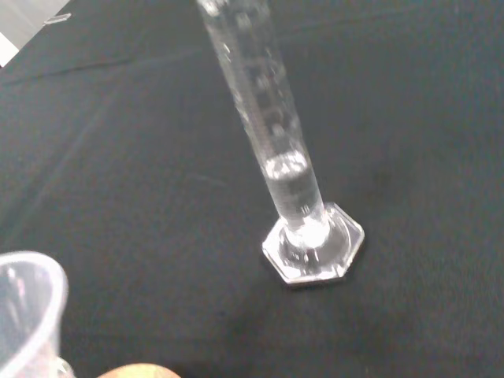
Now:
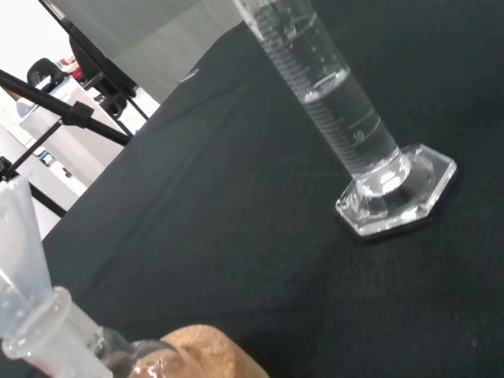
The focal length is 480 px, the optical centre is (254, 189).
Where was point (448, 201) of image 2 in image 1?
[358, 265]
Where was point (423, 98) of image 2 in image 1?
[332, 152]
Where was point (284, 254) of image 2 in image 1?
[211, 285]
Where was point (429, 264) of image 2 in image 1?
[345, 321]
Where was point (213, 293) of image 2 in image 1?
[137, 313]
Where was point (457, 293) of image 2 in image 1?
[368, 351]
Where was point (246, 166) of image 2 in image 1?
[155, 171]
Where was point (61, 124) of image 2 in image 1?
out of view
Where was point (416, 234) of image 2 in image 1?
[333, 290]
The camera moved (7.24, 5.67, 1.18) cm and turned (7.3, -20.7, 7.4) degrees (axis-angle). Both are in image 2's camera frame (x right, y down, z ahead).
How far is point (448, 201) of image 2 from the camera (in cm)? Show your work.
Match in image 1: (358, 265)
Lens distortion: small
Without the rotation = (358, 265) rotated by (-7.3, 20.7, -7.4) degrees = (588, 319)
Parallax in x = 588 - 448 = 140 px
Pixels from centre = 588 - 254 = 334 px
Depth = (focal length · move right - pixels from centre · move ahead) / parallax = (480 · 7.24 - 334 · 1.18) / 140 = (3475.2 - 394.12) / 140 = 3081.08 / 140 = 22.0 cm
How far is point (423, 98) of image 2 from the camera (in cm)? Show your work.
Match in image 1: (332, 152)
Lens distortion: small
Without the rotation = (332, 152) rotated by (-7.3, 20.7, -7.4) degrees = (527, 190)
Parallax in x = 527 - 423 = 104 px
Pixels from centre = 527 - 254 = 273 px
Depth = (focal length · move right - pixels from centre · move ahead) / parallax = (480 · 7.24 - 273 · 1.18) / 104 = (3475.2 - 322.14) / 104 = 3153.06 / 104 = 30.3 cm
